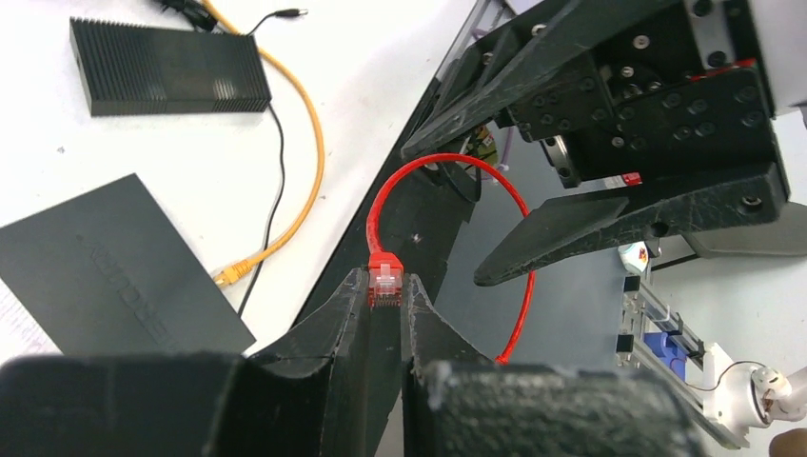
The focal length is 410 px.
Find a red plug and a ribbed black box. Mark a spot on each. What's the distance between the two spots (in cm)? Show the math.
Red plug: pixel (384, 266), depth ≈ 14.6 cm
Ribbed black box: pixel (155, 70), depth ≈ 32.6 cm
Offset across the image ≈ 23.7 cm
Depth offset = 32.6 - 14.6 = 18.0 cm
Straight-line distance = sqrt(offset across the image^2 + depth offset^2) = sqrt(23.7^2 + 18.0^2) = 29.8 cm
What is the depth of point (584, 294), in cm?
66.3
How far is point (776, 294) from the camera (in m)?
1.957
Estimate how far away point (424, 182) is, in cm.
50.5
